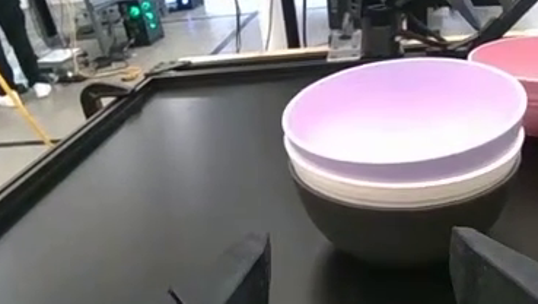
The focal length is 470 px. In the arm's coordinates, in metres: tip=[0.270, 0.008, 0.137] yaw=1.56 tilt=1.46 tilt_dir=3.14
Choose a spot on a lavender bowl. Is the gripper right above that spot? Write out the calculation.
Lavender bowl: pixel (411, 116)
Spot straight below the gripper: below the picture
Offset right in the picture ≈ 0.053 m
Offset up in the picture ≈ 0.255 m
Picture right, in the arm's axes = (cos(yaw), sin(yaw)) = (cos(1.56), sin(1.56)) = (0.011, 1.000)
Picture up, in the arm's axes = (-sin(yaw), cos(yaw)) = (-1.000, 0.011)
Move = offset right × picture right + offset up × picture up = 0.053 × (0.011, 1.000) + 0.255 × (-1.000, 0.011) = (-0.254, 0.056) m
Target = tip + move = (0.270, 0.008) + (-0.254, 0.056) = (0.016, 0.064) m
Distance to move = √((-0.254)² + 0.056²) = 0.260 m
Lined up (within 0.02 m)? 0.260 ≥ 0.02, so no
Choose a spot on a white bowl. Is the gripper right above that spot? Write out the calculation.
White bowl: pixel (404, 186)
Spot straight below the gripper: below the picture
Offset right in the picture ≈ 0.028 m
Offset up in the picture ≈ 0.124 m
Picture right, in the arm's axes = (cos(yaw), sin(yaw)) = (cos(1.56), sin(1.56)) = (0.011, 1.000)
Picture up, in the arm's axes = (-sin(yaw), cos(yaw)) = (-1.000, 0.011)
Move = offset right × picture right + offset up × picture up = 0.028 × (0.011, 1.000) + 0.124 × (-1.000, 0.011) = (-0.124, 0.029) m
Target = tip + move = (0.270, 0.008) + (-0.124, 0.029) = (0.146, 0.037) m
Distance to move = √((-0.124)² + 0.029²) = 0.127 m
Lined up (within 0.02 m)? 0.127 ≥ 0.02, so no
